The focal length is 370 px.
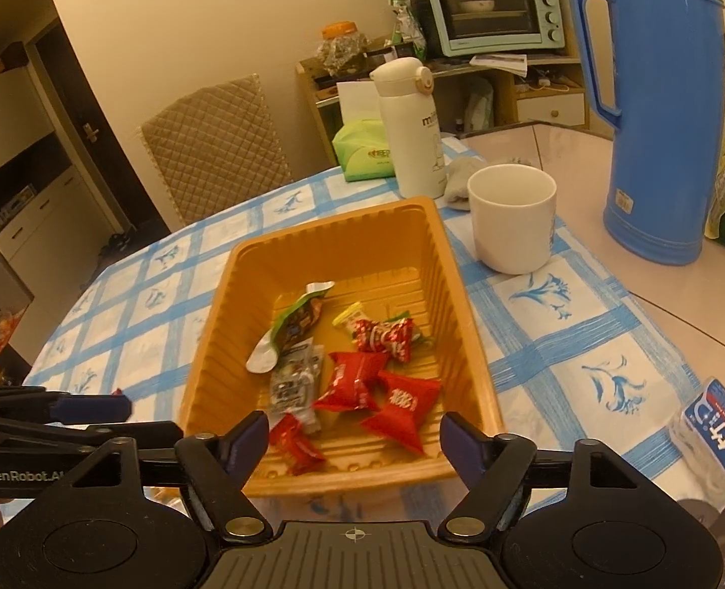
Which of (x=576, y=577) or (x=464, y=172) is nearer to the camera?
(x=576, y=577)

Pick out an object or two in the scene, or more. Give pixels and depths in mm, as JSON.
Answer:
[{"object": "white flask", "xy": [410, 126], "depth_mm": 418}, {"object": "white cup", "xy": [511, 217], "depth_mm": 293}]

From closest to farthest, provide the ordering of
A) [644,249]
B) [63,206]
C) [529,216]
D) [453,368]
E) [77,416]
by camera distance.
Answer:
[77,416]
[453,368]
[529,216]
[644,249]
[63,206]

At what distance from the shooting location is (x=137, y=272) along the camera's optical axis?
587mm

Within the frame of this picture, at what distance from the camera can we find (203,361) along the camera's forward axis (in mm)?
275

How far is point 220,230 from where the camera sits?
588 mm

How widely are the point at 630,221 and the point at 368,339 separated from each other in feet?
0.982

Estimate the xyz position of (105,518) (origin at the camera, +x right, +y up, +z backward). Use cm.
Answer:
(-4.6, -3.9, -4.6)

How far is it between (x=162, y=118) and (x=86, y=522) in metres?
1.283

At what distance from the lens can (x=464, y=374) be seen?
21.8cm

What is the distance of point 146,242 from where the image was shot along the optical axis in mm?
2579

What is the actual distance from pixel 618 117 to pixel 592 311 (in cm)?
19.5

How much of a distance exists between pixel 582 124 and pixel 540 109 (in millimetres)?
195

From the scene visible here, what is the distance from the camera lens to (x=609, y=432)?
8.27 inches

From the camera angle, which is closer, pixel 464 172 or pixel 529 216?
pixel 529 216

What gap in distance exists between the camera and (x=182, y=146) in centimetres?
106.7

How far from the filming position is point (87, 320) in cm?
52.6

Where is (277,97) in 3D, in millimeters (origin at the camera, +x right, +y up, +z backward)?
(-301, 721, -1207)
